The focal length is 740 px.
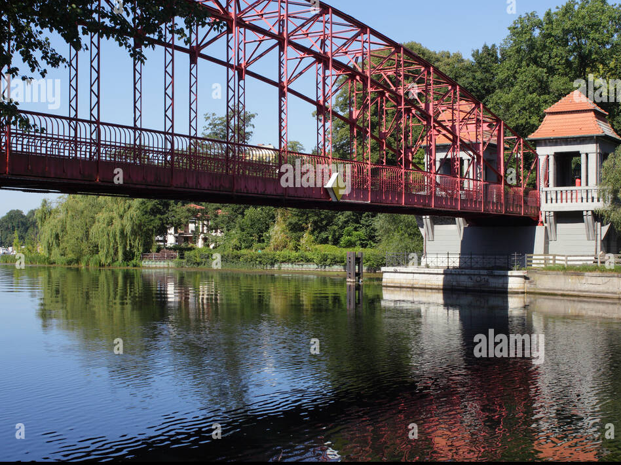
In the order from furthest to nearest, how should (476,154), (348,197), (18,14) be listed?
1. (476,154)
2. (348,197)
3. (18,14)

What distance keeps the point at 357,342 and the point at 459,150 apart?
25.3 meters

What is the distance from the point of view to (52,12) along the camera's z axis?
15.7 meters

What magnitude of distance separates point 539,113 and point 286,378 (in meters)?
48.6

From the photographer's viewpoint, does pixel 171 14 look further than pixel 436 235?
No

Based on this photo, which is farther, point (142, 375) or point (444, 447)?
point (142, 375)

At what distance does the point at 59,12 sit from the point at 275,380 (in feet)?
40.3

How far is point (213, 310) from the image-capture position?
136 feet

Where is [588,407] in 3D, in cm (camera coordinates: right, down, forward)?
(724, 455, 1937)

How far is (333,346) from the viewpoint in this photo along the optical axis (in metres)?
28.9

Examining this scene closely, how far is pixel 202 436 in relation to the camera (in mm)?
16651

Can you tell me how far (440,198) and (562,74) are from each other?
96.7ft

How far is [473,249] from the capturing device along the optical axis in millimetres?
57396

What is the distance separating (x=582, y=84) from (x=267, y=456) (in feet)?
171

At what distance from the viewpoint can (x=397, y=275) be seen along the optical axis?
58510mm

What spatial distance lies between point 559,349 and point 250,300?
80.0ft

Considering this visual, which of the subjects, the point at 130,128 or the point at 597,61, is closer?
the point at 130,128

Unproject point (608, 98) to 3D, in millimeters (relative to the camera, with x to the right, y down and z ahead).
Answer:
(24224, -10899, 59554)

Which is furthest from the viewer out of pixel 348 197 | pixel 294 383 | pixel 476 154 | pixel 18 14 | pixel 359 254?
pixel 359 254

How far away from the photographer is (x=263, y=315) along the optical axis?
1545 inches

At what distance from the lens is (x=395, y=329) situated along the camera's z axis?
3386cm

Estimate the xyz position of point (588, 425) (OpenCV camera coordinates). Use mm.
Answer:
(6579, 4568, 17620)

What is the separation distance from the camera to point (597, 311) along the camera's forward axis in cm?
4012
